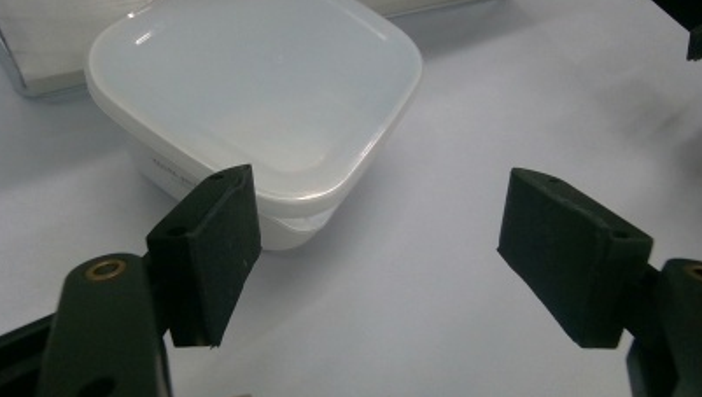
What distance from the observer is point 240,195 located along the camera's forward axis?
0.308 ft

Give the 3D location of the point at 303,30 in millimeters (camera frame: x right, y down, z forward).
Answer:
(-22, -78, 178)

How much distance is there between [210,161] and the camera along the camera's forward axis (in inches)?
5.35

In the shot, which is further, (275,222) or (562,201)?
(275,222)

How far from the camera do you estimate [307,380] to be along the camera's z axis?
6.42 inches

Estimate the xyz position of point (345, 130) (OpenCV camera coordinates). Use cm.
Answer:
(-0.2, -2.8, 15.8)

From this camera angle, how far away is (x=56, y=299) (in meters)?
0.152

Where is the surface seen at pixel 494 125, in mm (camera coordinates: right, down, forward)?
(105, -54, 277)

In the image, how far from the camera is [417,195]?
22.7 cm

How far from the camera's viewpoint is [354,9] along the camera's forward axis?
0.192 meters

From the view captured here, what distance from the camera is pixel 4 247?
0.514ft

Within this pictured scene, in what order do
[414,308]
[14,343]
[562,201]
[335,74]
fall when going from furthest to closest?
[414,308], [335,74], [562,201], [14,343]

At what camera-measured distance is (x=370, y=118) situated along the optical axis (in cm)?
16.4

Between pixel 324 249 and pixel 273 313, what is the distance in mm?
41

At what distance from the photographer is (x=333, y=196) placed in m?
0.142

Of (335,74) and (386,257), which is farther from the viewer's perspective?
(386,257)

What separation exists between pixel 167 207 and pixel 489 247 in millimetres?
176

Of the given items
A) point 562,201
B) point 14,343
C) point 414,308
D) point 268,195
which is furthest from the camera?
point 414,308

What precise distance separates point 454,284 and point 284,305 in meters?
0.092

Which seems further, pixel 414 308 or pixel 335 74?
pixel 414 308

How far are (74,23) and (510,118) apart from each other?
0.281 meters

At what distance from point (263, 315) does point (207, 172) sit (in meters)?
0.073

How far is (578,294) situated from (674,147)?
1.140 feet
